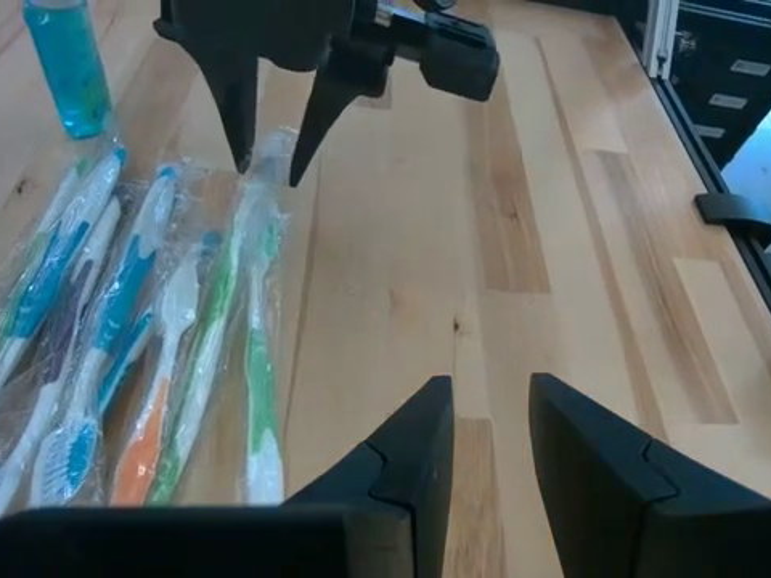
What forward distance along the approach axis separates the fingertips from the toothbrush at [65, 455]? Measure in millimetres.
44 millimetres.
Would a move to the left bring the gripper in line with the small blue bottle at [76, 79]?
Yes.
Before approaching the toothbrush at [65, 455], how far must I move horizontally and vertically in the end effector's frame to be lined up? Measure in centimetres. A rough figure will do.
Left 14 centimetres; down 5 centimetres.
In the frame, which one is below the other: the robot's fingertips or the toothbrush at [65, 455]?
The toothbrush at [65, 455].
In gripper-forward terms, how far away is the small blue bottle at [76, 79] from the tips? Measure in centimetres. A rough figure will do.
19 centimetres.
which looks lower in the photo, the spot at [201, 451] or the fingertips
The spot at [201, 451].
